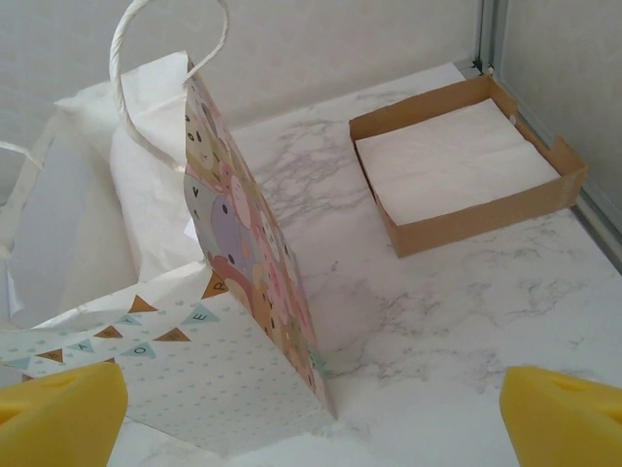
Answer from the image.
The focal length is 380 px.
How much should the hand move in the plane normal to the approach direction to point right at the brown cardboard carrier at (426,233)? 120 mm to the right, then 97 mm down
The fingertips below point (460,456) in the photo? no
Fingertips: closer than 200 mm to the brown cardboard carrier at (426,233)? no
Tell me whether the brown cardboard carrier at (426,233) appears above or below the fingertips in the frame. above
